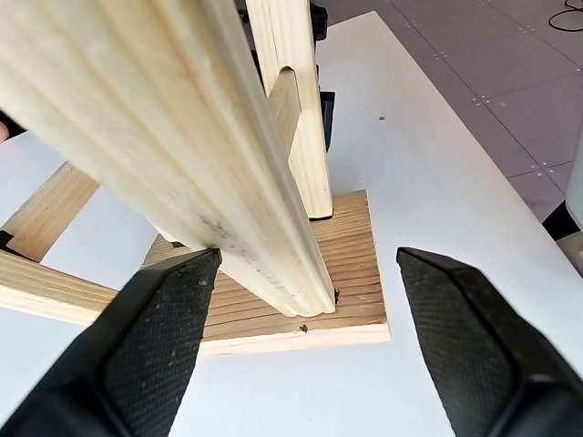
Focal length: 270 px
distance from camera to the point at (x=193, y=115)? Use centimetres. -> Estimated at 5.9 cm.
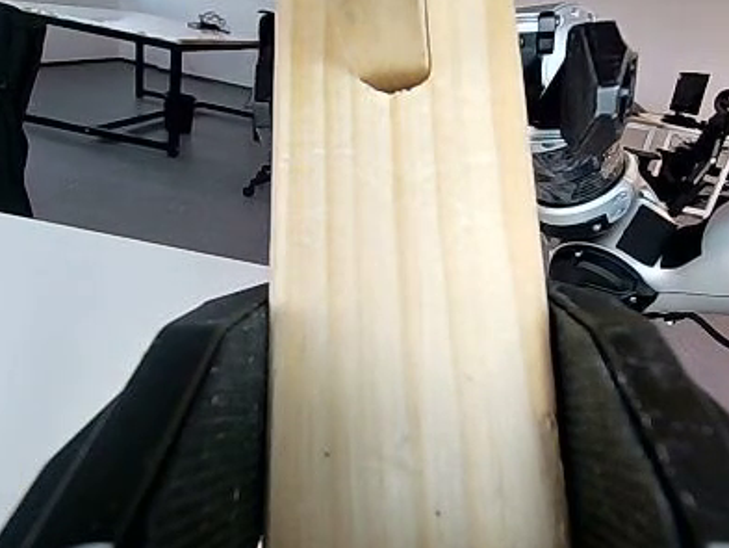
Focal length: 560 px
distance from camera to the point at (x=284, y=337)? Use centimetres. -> Estimated at 8.4 cm.
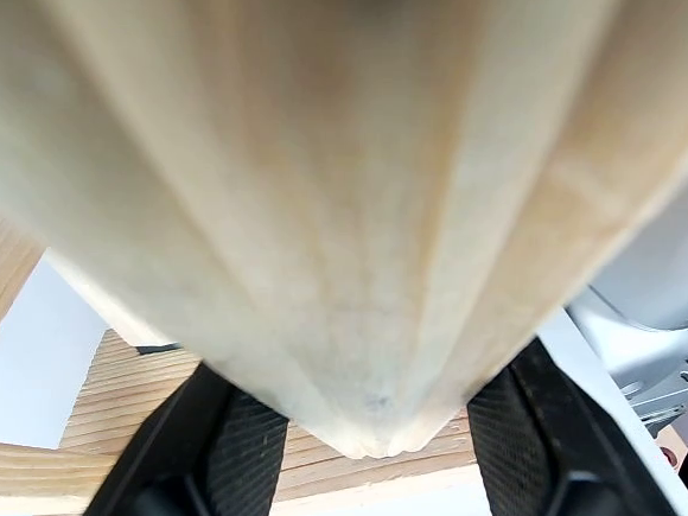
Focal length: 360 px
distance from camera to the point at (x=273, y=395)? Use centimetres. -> Estimated at 6.7 cm.
